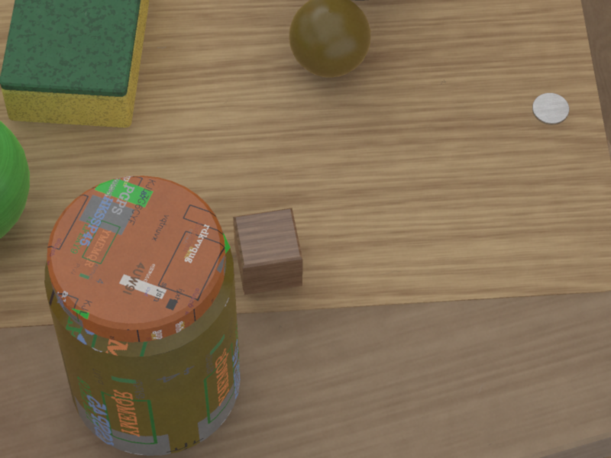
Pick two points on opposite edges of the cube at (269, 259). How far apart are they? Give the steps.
True size ≈ 3.9 cm
Edges: (262, 212), (274, 289)
Size in the image = sqrt((274 - 262)^2 + (289 - 212)^2) = 78 px
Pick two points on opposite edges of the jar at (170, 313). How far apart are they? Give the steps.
True size ≈ 7.9 cm
Edges: (53, 321), (236, 310)
Size in the image = sqrt((236 - 53)^2 + (321 - 310)^2) = 183 px
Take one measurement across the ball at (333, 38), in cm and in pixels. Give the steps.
True size ≈ 4.2 cm
Edges: (289, 38), (370, 38)
Size in the image = 370 - 289 = 81 px
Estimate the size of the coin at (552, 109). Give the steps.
True size ≈ 1.9 cm
Edges: (532, 109), (568, 109)
Size in the image = 568 - 532 = 36 px
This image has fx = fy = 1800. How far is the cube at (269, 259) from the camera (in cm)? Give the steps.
Distance from the camera = focal length * true size / size in the image = 1800 * 3.9 / 78 = 90.0 cm
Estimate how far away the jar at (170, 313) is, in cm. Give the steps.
Distance from the camera = focal length * true size / size in the image = 1800 * 7.9 / 183 = 77.7 cm
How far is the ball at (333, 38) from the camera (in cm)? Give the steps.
Distance from the camera = focal length * true size / size in the image = 1800 * 4.2 / 81 = 93.3 cm
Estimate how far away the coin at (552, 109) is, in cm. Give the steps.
Distance from the camera = focal length * true size / size in the image = 1800 * 1.9 / 36 = 95.0 cm
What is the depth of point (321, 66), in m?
0.93
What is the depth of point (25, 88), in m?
0.91
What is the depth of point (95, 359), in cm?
75.8
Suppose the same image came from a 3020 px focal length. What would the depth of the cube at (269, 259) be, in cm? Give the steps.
Distance from the camera = focal length * true size / size in the image = 3020 * 3.9 / 78 = 151.0 cm
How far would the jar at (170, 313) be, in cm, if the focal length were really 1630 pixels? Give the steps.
Distance from the camera = focal length * true size / size in the image = 1630 * 7.9 / 183 = 70.4 cm
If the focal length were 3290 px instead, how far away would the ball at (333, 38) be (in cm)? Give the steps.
Distance from the camera = focal length * true size / size in the image = 3290 * 4.2 / 81 = 170.6 cm
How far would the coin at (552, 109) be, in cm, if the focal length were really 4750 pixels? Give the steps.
Distance from the camera = focal length * true size / size in the image = 4750 * 1.9 / 36 = 250.7 cm
